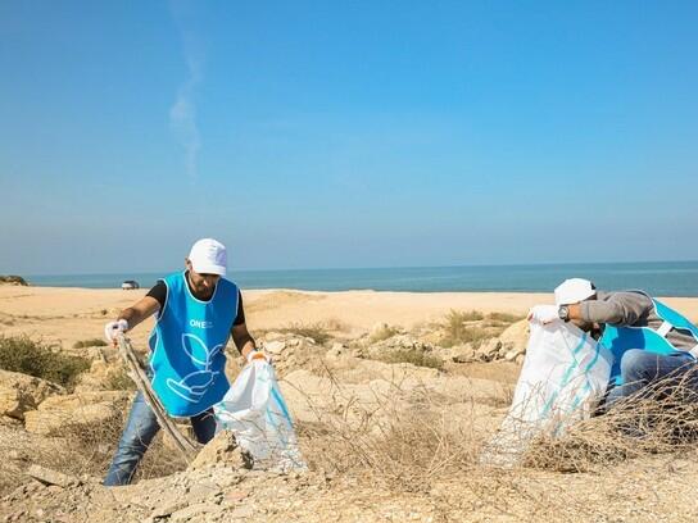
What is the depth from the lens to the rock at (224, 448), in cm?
337.7
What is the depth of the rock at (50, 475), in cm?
325.6
